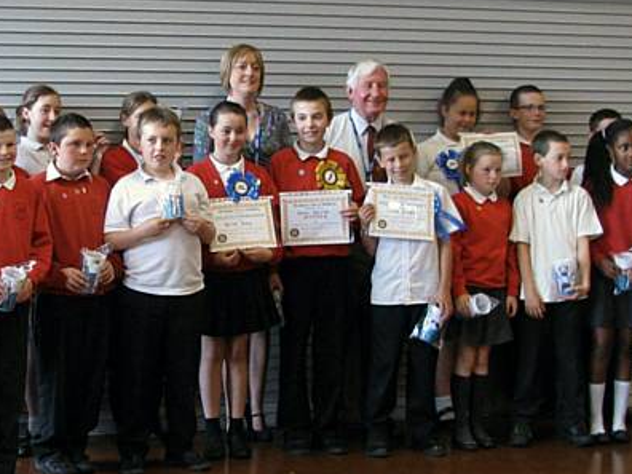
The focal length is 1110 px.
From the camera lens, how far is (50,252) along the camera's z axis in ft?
14.1

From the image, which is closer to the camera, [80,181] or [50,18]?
[80,181]

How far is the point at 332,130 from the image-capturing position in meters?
5.40

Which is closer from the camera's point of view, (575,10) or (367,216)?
(367,216)

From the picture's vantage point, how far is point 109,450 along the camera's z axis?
5.04 meters

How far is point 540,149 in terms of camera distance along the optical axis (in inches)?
209

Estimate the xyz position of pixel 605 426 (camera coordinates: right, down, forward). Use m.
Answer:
(1.43, 0.94, 5.55)

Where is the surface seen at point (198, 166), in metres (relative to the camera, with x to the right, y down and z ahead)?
(-0.51, -0.31, 4.80)

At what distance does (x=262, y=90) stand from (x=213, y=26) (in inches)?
16.0

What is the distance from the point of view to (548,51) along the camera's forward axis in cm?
611

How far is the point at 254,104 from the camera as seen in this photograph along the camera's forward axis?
5.21 meters

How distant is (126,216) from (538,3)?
2811mm

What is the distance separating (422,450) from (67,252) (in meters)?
1.84

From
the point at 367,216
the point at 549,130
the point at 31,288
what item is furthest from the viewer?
the point at 549,130

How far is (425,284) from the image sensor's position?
16.2ft

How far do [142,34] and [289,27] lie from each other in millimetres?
759

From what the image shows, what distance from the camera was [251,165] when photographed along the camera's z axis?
15.9 ft

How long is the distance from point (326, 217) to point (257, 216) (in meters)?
0.34

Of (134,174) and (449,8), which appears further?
(449,8)

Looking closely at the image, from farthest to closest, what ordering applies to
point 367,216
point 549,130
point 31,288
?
point 549,130 > point 367,216 > point 31,288

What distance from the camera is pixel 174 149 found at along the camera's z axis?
4482 mm

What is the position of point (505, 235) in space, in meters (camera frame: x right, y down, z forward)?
(0.87, -0.01, 5.17)

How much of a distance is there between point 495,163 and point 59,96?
211cm
